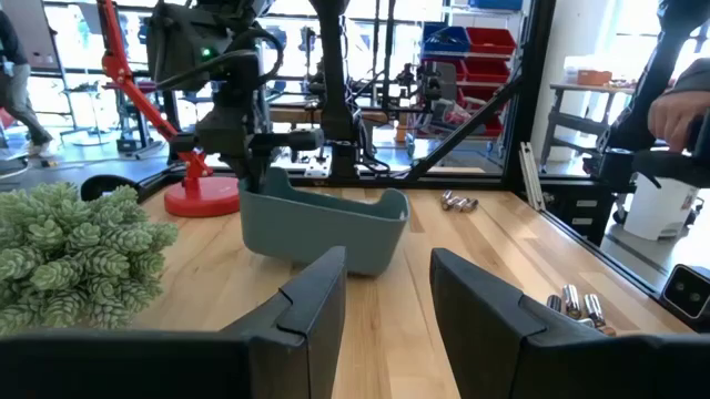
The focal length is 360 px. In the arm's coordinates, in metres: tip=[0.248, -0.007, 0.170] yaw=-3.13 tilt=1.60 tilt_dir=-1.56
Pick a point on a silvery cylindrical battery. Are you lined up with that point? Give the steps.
Silvery cylindrical battery: at (570, 299)
Where the gripper would land if lowered straight down: below the picture
Error right in the picture ≈ 0.221 m
Error up in the picture ≈ 0.237 m
Picture right, in the arm's axes = (cos(yaw), sin(yaw)) = (cos(-3.13), sin(-3.13)) = (-1.000, -0.012)
Picture up, in the arm's axes = (-sin(yaw), cos(yaw)) = (0.012, -1.000)
Move = error right * picture right + error up * picture up = 0.221 * (-1.000, -0.012) + 0.237 * (0.012, -1.000) = (-0.218, -0.240) m
New position = tip + move = (0.248, -0.007) + (-0.218, -0.240) = (0.030, -0.247) m
Length of the move = sqrt((-0.218)^2 + (-0.240)^2) = 0.324 m
Lined up (within 0.02 m)? 0.324 >= 0.02, so no
